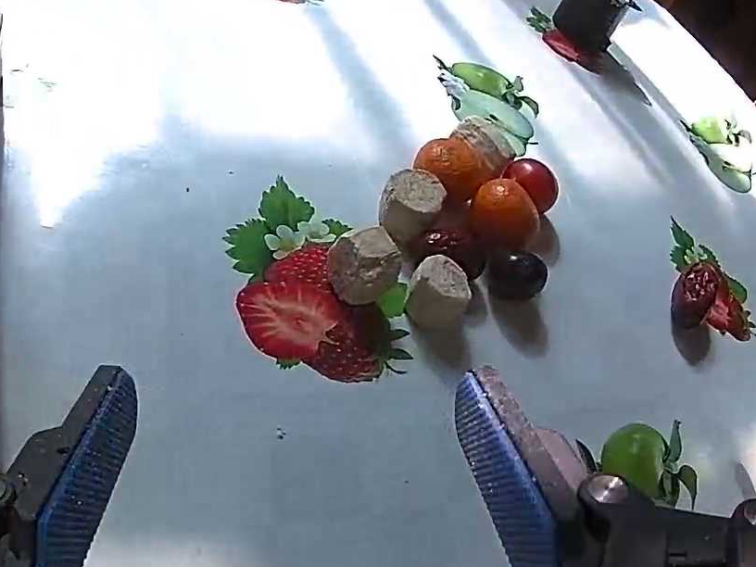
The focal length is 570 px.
If a caption for this image read 'the tan chunk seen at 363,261 is on the left, the red tomato seen at 528,173 is on the right', would the caption contain an error?
no
With the camera looking straight north, which compass direction, west or east, leads from the red tomato seen at 528,173 toward the tan chunk?
west
